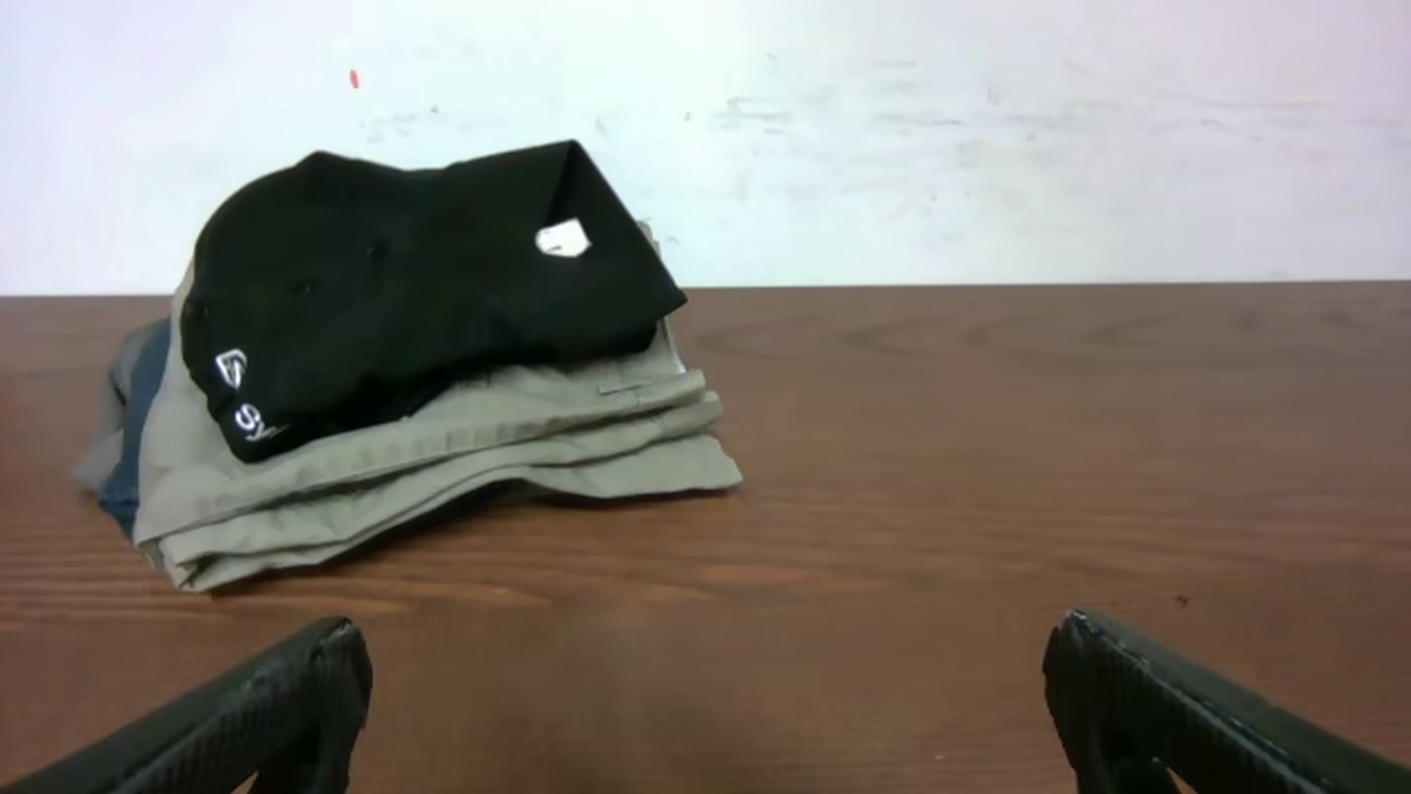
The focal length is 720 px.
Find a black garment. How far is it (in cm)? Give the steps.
Position in the image: (380, 287)
Edges: (184, 335), (625, 210)
Apparent span = sqrt((625 - 184)**2 + (335 - 210)**2) = 458 px
Real span ~ 23.0 cm
Depth = focal length * real span / apparent span = 720 * 23.0 / 458 = 36.2 cm
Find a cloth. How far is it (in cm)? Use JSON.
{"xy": [91, 473], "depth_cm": 37.5}
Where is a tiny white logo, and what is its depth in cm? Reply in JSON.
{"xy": [232, 360], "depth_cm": 31.1}
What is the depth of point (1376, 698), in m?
0.28
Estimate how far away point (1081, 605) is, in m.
0.32
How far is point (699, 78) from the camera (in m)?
0.53
